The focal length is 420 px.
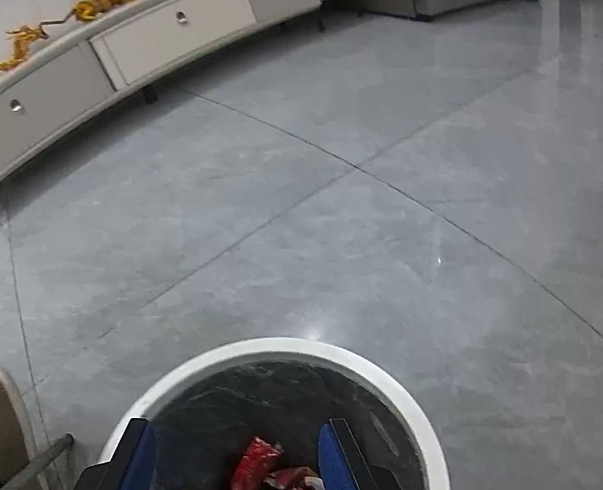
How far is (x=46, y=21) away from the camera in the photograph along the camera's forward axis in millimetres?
1178

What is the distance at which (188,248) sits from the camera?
32.36 inches

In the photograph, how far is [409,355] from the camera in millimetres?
563

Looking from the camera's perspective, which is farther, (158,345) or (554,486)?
(158,345)

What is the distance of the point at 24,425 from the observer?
47.2cm

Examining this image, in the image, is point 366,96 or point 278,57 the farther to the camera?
point 278,57

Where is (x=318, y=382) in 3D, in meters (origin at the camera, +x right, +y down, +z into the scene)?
(0.014, 0.102, 0.305)

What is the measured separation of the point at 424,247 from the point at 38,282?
0.86 m

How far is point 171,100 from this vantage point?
1.47 meters

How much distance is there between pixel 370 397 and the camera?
0.28m

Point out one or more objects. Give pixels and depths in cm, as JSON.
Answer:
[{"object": "round white-rimmed trash bin", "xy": [433, 472], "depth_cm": 21.5}, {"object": "red snack wrapper", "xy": [252, 464], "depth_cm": 34.2}, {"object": "low TV cabinet", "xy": [145, 31], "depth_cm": 126.0}]

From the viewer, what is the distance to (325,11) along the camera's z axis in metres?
1.91

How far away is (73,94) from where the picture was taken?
1.21 metres

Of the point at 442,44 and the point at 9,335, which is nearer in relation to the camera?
the point at 9,335

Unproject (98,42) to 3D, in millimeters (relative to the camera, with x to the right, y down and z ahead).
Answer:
(-630, -707, 1180)

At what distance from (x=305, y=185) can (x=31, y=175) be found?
113.6cm

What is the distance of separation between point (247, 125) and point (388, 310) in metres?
0.74

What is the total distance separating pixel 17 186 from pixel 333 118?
1.18m
